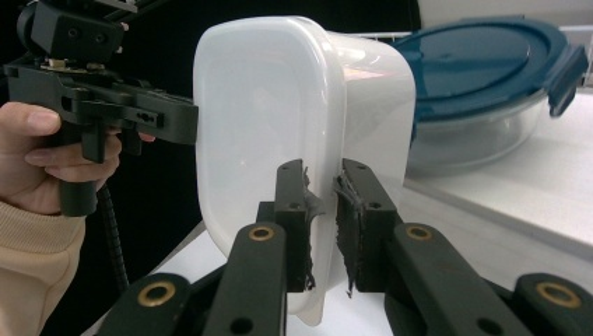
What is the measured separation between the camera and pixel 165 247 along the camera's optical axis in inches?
43.75

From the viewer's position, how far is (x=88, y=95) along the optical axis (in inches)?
6.77

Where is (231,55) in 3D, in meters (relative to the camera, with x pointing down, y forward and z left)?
(-0.055, 0.147, 0.031)

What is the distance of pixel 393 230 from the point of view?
0.073 m

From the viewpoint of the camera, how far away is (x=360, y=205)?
0.254 feet

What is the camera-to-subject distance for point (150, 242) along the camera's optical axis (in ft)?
3.506

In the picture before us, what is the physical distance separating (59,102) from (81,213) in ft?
0.376

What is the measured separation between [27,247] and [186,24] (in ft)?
3.022

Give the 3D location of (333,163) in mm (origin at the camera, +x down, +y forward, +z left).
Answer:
(-2, 103, -13)

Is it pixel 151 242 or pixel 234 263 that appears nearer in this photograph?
pixel 234 263

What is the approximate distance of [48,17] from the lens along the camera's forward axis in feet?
0.635

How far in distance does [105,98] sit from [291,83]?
0.442 feet

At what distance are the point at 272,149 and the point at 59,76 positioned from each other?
13.9 cm

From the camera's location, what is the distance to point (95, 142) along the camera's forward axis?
18.8 cm

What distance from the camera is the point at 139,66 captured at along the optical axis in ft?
3.053

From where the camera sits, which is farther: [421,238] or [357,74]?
[357,74]

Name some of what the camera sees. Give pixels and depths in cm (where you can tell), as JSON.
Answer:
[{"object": "container", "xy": [266, 90], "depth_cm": 12.9}, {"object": "blue-lidded bowl", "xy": [483, 63]}]

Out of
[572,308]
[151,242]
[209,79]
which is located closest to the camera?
[572,308]
